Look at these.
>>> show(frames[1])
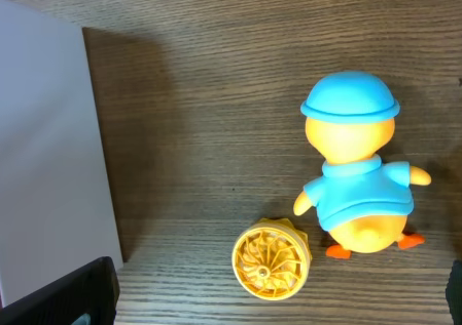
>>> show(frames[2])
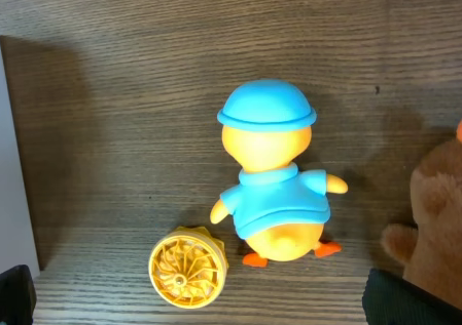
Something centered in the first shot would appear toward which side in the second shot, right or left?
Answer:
left
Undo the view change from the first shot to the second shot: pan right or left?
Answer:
left
